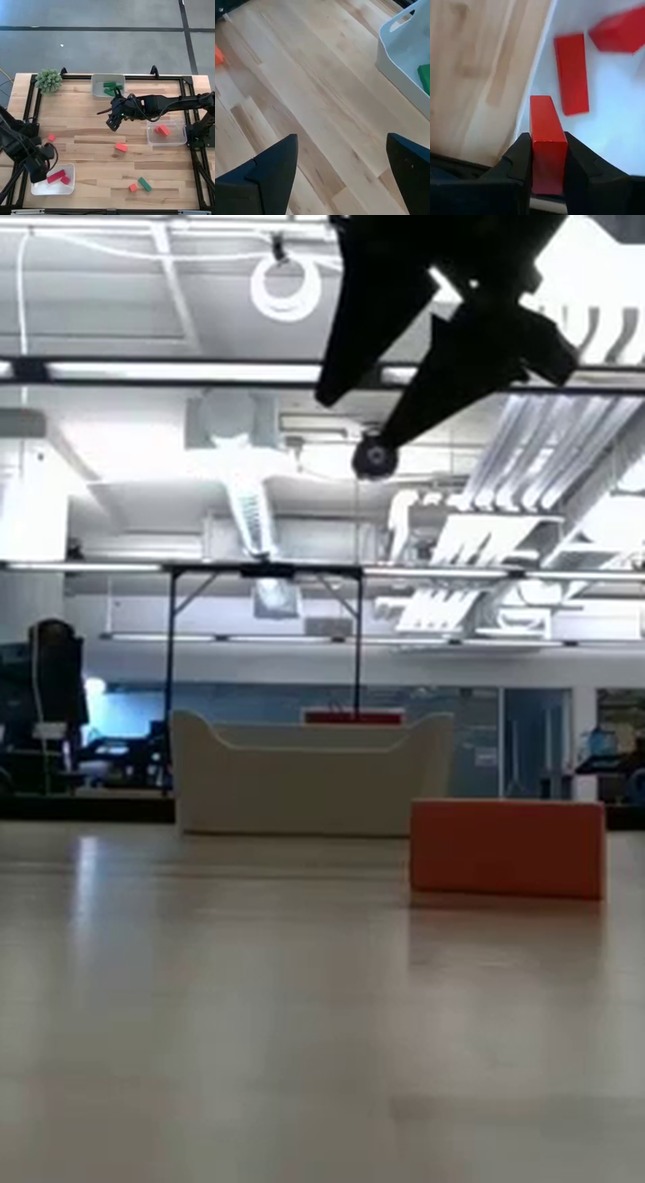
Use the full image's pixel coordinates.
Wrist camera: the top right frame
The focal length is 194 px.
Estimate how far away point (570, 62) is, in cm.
21.6
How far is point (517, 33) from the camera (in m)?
0.216
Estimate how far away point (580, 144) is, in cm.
8.8
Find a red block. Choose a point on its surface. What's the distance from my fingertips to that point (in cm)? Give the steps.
Where the fingertips would meet: at (545, 143), depth ~ 11.0 cm
Red block: at (546, 140), depth ~ 8.2 cm
Forward = object depth - fingertip depth = 8.2 - 11.0 = -2.8 cm
Right of the fingertips ~ -0.2 cm
Down from the fingertips ~ -0.6 cm
Total distance = sqrt(forward**2 + right**2 + down**2) = sqrt((-2.8)**2 + (-0.2)**2 + (-0.6)**2) = 2.9 cm
